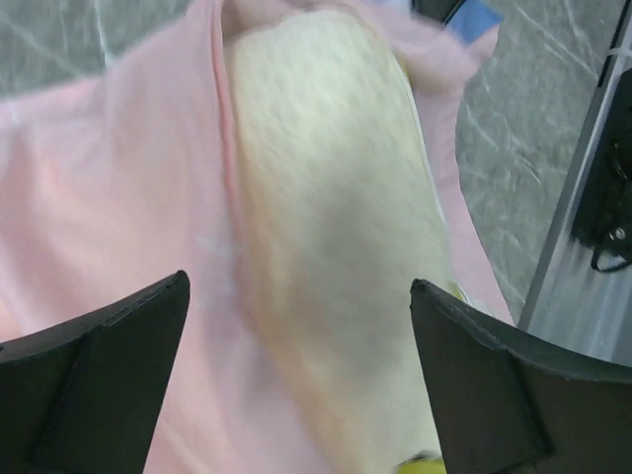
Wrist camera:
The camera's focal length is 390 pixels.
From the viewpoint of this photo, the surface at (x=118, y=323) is 9.7 cm away.
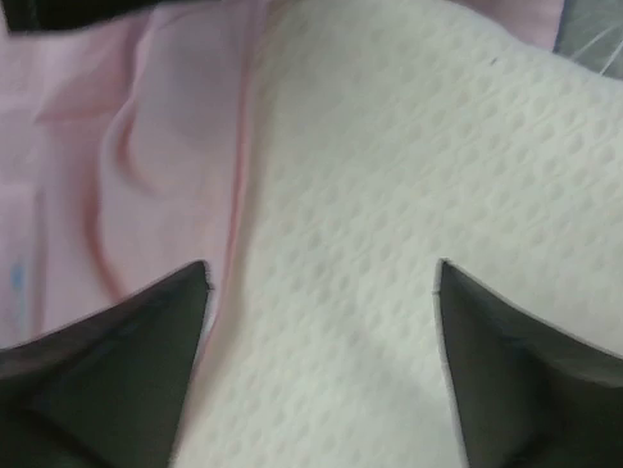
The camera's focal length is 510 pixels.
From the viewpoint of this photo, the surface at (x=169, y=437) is 12.2 cm away.
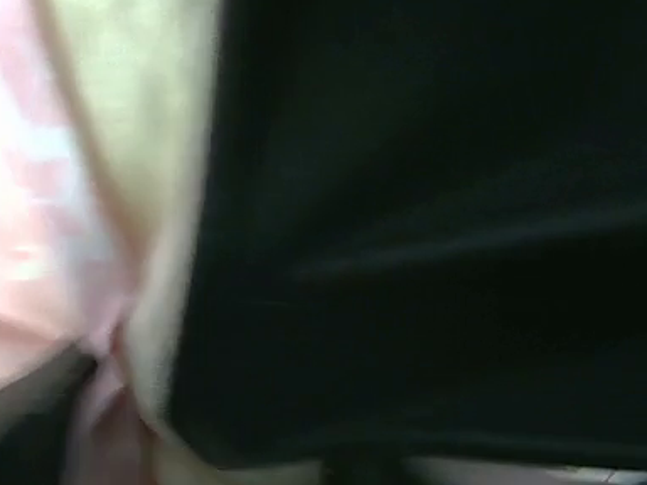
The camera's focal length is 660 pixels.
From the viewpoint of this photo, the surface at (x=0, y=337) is 13.3 cm away.
